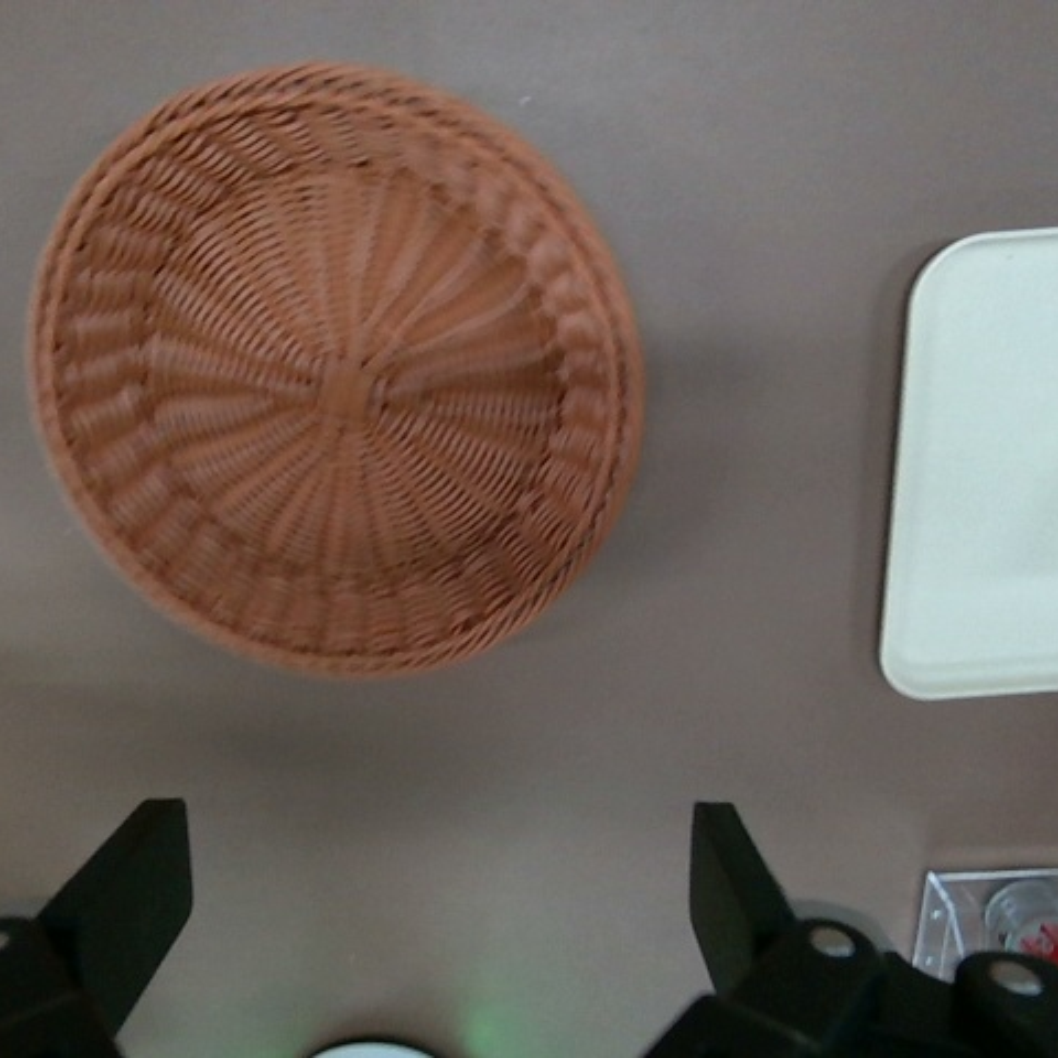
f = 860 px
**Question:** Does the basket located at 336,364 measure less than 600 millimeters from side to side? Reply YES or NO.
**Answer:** YES

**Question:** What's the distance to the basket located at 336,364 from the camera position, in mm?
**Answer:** 446 millimeters

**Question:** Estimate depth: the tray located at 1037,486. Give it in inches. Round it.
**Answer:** 19 inches

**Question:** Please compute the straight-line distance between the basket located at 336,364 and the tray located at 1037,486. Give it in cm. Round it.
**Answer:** 39 centimeters

